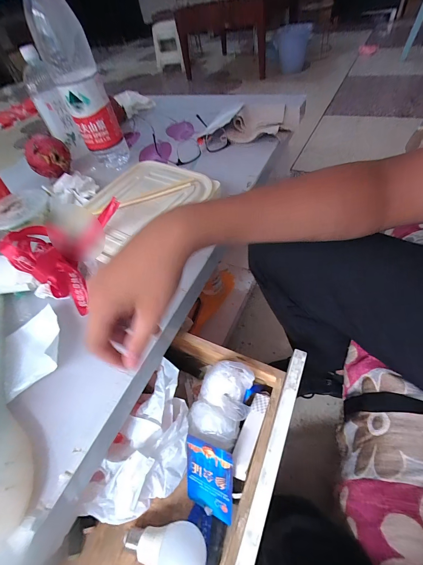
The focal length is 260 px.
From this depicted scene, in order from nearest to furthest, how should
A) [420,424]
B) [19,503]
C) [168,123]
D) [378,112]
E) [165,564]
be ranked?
[19,503] < [165,564] < [420,424] < [168,123] < [378,112]

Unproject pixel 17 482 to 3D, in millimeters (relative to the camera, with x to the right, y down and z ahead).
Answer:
(-177, 182, 240)

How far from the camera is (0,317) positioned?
366mm

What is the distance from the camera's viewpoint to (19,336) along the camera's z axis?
351 millimetres

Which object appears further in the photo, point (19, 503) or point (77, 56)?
point (77, 56)

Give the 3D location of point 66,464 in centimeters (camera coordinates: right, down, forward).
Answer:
(-14.3, 18.0, 26.0)

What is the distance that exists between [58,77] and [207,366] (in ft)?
1.859

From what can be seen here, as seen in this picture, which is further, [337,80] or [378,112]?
[337,80]

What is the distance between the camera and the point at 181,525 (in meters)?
0.321

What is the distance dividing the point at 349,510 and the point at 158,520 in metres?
0.256

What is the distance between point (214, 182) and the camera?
43.0 centimetres

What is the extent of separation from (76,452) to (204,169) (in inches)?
22.33

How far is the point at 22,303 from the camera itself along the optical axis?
0.380 meters

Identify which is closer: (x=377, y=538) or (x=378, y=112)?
(x=377, y=538)

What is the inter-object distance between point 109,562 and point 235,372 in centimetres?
27.7

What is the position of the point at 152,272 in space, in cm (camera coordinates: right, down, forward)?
(-4.7, -0.8, 21.2)

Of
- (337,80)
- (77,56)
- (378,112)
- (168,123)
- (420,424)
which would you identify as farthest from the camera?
(337,80)

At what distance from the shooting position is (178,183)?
439mm

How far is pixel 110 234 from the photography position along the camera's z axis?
0.393 metres

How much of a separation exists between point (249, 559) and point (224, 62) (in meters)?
2.433

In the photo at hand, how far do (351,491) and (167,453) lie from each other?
0.858 feet

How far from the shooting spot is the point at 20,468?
0.249 metres

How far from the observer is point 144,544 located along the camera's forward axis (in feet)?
1.013
